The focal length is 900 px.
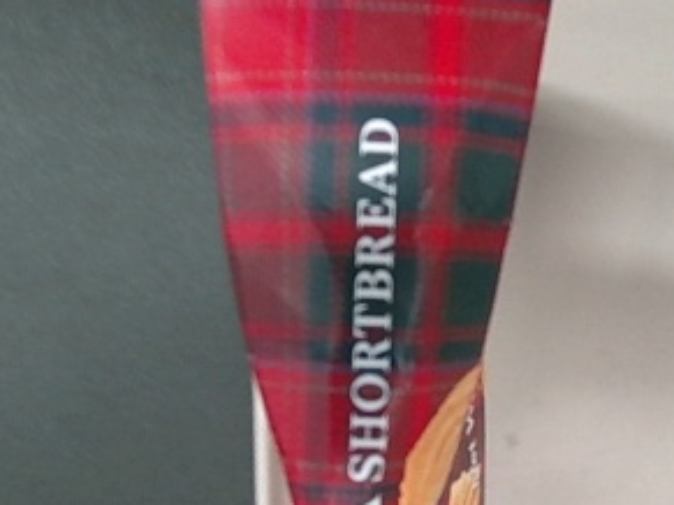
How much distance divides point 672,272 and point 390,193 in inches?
6.47

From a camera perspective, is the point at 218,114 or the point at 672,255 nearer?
the point at 218,114

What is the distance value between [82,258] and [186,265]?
27mm

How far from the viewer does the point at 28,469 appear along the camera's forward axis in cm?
24.9

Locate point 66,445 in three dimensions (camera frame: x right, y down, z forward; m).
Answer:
(-0.073, 0.053, 0.248)

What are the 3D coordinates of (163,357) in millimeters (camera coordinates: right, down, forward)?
(-46, 29, 245)

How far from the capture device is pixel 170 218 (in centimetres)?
24.2

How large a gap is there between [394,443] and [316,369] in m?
0.012

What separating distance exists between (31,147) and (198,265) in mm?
50

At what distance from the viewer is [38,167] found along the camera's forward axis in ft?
0.795

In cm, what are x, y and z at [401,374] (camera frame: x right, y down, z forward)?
(0.7, 1.4, 10.0)

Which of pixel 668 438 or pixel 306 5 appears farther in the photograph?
pixel 668 438

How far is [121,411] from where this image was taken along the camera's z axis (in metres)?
0.247

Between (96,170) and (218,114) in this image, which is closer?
(218,114)

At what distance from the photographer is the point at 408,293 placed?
0.099 m

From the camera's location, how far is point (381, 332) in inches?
3.89

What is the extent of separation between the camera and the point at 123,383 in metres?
0.246

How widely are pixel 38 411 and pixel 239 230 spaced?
168mm

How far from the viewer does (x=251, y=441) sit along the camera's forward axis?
0.246 meters

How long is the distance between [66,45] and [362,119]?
6.42 inches

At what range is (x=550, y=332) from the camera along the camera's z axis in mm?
240
